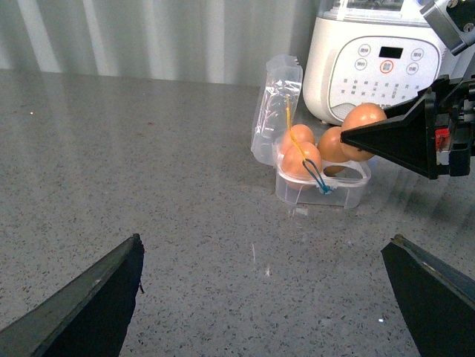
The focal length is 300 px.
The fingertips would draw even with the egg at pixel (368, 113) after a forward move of 7.9 inches.
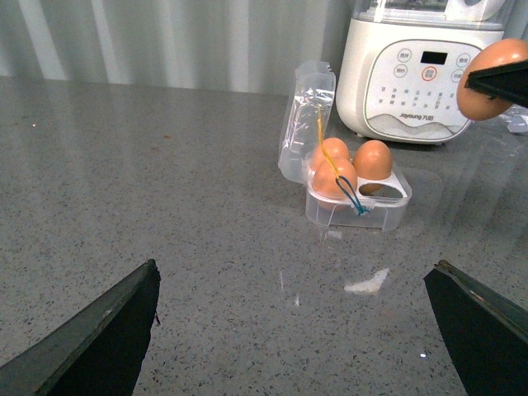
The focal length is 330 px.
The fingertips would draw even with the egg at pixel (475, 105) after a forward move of 6.6 inches.
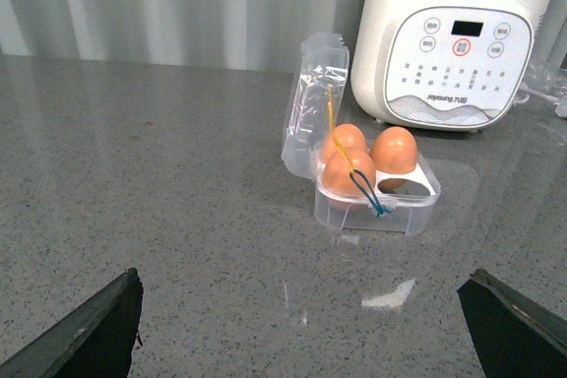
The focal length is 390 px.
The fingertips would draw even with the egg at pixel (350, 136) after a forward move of 9.6 inches.
